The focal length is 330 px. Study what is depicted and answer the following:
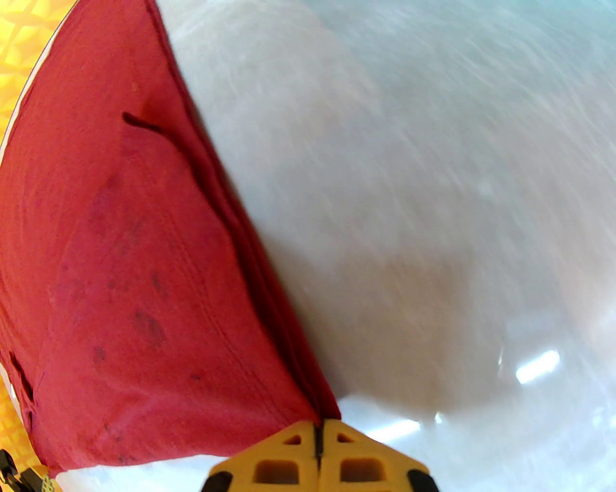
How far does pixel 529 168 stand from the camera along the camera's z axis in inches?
2.92

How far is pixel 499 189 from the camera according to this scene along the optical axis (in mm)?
79

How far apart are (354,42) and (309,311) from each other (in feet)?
0.300

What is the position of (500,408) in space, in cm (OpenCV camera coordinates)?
(6.3, 4.8, 8.4)

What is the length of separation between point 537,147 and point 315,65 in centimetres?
7.6

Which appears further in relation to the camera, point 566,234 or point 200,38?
point 200,38

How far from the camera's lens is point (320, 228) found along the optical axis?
3.90 inches

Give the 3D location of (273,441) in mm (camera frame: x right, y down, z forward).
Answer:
(-9, 46, 73)

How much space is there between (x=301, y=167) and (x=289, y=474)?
3.53 inches

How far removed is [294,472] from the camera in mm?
68

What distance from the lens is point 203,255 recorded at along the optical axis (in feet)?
0.373

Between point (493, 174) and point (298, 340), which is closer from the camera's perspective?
point (493, 174)

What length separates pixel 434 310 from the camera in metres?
0.090

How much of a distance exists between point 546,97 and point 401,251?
71mm

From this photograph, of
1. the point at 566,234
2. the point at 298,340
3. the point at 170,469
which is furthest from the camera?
the point at 170,469

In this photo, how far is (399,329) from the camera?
94 mm

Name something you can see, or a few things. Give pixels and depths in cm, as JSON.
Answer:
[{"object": "red fabric", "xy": [124, 269], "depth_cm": 13.0}]

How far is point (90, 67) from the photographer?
0.435ft
